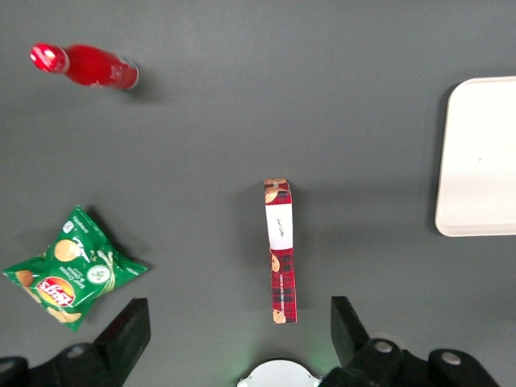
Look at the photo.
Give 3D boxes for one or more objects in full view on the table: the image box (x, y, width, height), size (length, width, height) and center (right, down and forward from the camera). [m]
1. red bottle: [31, 44, 108, 45]; [0.047, 0.043, 0.180]; [-0.210, -0.170, 0.421] m
2. red plaid cookie box: [264, 179, 33, 144]; [0.236, 0.042, 0.091]; [0.039, 0.095, 0.535] m
3. green chip bag: [3, 206, 144, 125]; [0.184, 0.161, 0.072]; [-0.334, 0.141, 0.574] m

